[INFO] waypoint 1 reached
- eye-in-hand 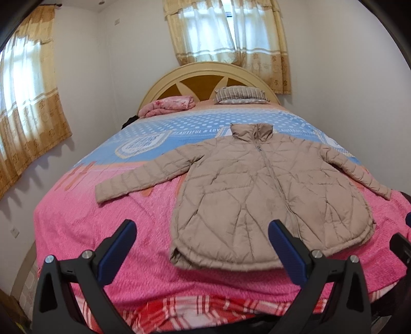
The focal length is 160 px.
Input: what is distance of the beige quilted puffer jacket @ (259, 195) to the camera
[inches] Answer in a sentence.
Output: Relative to the camera, the beige quilted puffer jacket @ (259, 195) sits at a depth of 14 inches.
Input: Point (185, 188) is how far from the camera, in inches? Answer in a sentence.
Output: The depth of point (185, 188) is 16 inches.
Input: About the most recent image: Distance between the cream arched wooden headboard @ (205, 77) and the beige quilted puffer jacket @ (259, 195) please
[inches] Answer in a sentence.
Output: The distance from the cream arched wooden headboard @ (205, 77) to the beige quilted puffer jacket @ (259, 195) is 74 inches.
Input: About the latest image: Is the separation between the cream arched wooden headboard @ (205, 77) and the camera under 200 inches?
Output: Yes
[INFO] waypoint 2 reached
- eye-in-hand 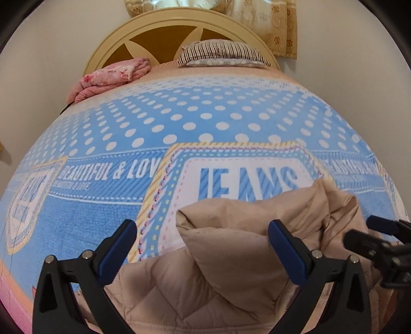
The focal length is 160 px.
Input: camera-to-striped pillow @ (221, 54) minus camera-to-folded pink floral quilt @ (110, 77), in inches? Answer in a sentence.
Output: How much farther the striped pillow @ (221, 54) is than the folded pink floral quilt @ (110, 77) from the camera: 6 inches.
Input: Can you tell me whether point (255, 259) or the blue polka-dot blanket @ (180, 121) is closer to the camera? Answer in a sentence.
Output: Between point (255, 259) and the blue polka-dot blanket @ (180, 121), the one that comes first in depth is point (255, 259).
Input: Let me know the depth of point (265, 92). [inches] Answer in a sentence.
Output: The camera sees point (265, 92) at a depth of 20 inches.
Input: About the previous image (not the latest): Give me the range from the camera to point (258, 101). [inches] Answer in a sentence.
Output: Looking through the camera, point (258, 101) is about 59 inches away.
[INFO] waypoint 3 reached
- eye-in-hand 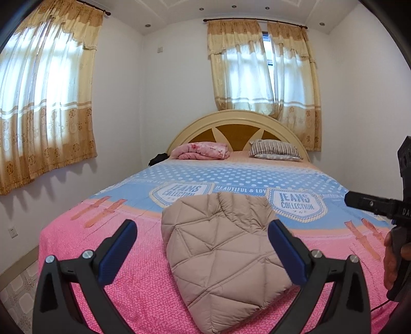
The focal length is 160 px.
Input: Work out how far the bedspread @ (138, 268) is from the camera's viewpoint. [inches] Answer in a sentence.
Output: The bedspread @ (138, 268) sits 13 inches from the camera.
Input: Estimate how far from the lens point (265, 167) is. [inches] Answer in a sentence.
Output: In camera coordinates, point (265, 167) has a depth of 50 inches.
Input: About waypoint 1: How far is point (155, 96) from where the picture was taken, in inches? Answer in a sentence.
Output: The estimated depth of point (155, 96) from the camera is 75 inches.
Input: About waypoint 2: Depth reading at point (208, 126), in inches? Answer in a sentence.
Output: From the lens, point (208, 126) is about 14 inches away.
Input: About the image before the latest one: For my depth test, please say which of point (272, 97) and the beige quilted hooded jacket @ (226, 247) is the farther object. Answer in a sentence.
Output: Between the beige quilted hooded jacket @ (226, 247) and point (272, 97), the one that lies farther from the camera is point (272, 97).
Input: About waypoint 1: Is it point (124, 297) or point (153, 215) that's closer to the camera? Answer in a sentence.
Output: Depth-wise, of point (124, 297) and point (153, 215), the nearer is point (124, 297).
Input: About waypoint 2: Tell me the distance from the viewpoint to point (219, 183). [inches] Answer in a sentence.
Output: Point (219, 183) has a depth from the camera of 10 inches.
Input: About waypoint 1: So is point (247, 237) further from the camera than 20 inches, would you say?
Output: No
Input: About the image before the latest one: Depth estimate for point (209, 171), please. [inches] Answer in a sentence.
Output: The depth of point (209, 171) is 10 inches.
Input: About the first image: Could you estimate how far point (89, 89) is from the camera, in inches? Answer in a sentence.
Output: Relative to the camera, point (89, 89) sits at a depth of 60 inches.
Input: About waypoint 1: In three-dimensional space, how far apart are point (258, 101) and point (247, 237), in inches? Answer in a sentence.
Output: In the real scene, point (258, 101) and point (247, 237) are separated by 64 inches, point to point.
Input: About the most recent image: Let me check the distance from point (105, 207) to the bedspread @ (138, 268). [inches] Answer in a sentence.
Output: The 3D distance between point (105, 207) and the bedspread @ (138, 268) comes to 16 inches.
